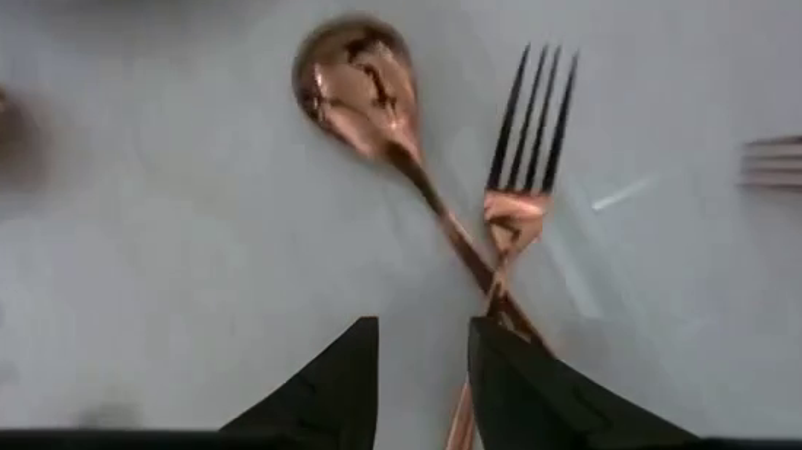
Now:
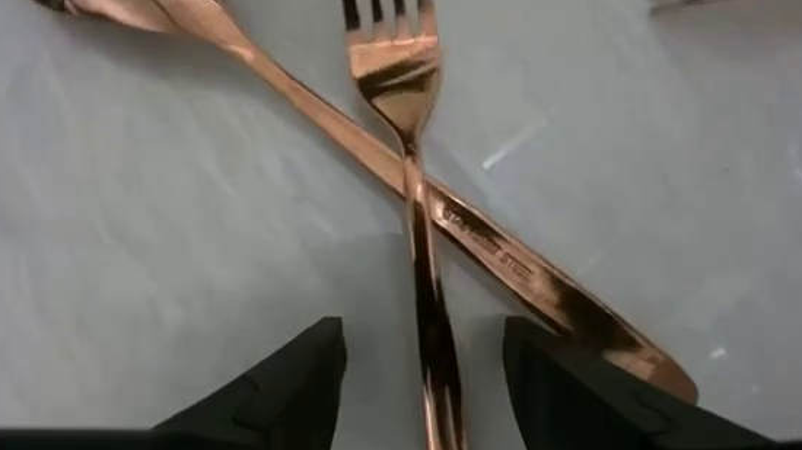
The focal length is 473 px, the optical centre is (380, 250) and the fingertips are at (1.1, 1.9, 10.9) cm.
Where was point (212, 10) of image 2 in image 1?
[409, 149]
